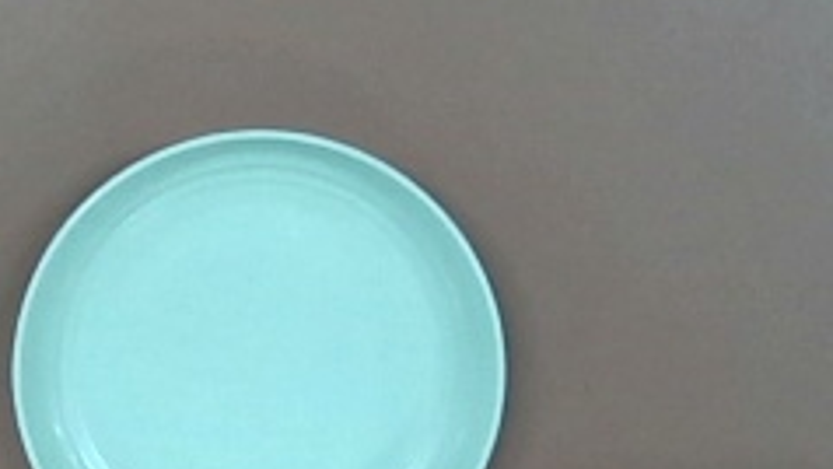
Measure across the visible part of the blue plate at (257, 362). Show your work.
True size ≈ 19.7 cm
Edge pixels: (15, 371), (502, 371)
Size in pixels = 502 - 15 = 487 px
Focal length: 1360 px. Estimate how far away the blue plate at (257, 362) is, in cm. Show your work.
Depth = focal length × true size / size in pixels = 1360 × 19.7 / 487 = 55.0 cm
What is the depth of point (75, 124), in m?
0.55
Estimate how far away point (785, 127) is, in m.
0.55
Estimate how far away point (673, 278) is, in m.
0.56
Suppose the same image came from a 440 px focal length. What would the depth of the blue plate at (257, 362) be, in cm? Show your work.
Depth = focal length × true size / size in pixels = 440 × 19.7 / 487 = 17.8 cm
